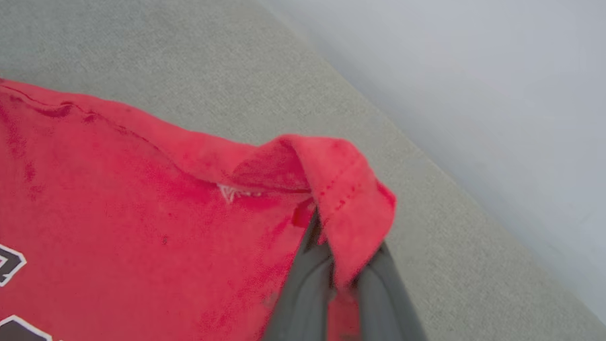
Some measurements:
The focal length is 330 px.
Find the distance between the spot at pixel (541,324) and the camera. Tell me briefly.
About 28.6 centimeters from the camera.
The spot at pixel (70,159) from the spot at pixel (41,127), distance? Tell me briefly.
My estimate is 3.7 centimeters.
From the camera, how far is the spot at pixel (549,107)? Tell me briefly.
The spot at pixel (549,107) sits about 37.0 centimeters away.
is the spot at pixel (595,122) nearer to camera compared to the spot at pixel (70,159)
True or false?
false
Let me know the depth of the spot at pixel (605,17). Tell me briefly.
About 28.7 centimeters.
The spot at pixel (5,155) — depth? Tell me briefly.
Somewhere near 25.8 centimeters.
What's the distance between the spot at pixel (541,324) and the spot at pixel (605,17)? Tell me briefly.
The distance is about 30.4 centimeters.
